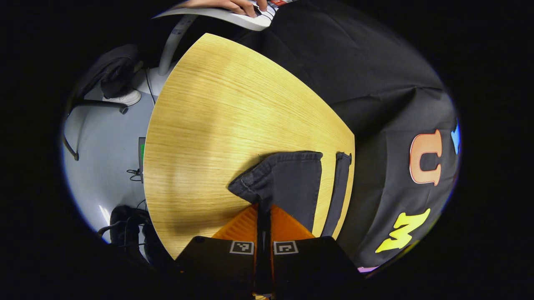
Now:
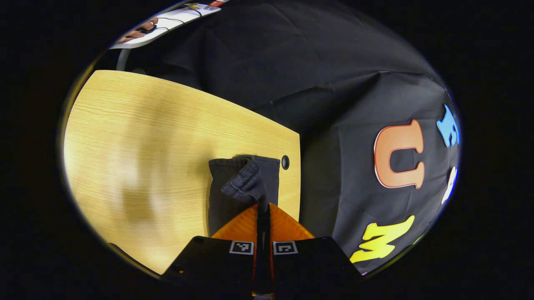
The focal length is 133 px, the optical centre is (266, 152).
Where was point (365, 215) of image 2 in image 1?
[399, 205]
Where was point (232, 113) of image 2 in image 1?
[329, 117]
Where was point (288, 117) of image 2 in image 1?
[345, 119]
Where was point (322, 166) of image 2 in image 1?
[372, 163]
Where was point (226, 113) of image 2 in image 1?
[327, 116]
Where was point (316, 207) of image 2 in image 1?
[365, 197]
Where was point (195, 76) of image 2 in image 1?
hidden
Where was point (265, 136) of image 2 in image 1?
[341, 137]
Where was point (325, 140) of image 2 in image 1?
[375, 142]
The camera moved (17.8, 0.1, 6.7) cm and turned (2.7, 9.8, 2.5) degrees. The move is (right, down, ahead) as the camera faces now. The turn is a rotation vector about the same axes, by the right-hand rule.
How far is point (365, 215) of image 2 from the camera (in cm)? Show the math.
Same point in image 1: (399, 205)
Lens distortion: too large to triangulate
Depth by eye ≈ 31.6 cm
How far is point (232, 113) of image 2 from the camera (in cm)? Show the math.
Same point in image 1: (329, 117)
Lens distortion: too large to triangulate
Depth by eye ≈ 27.0 cm
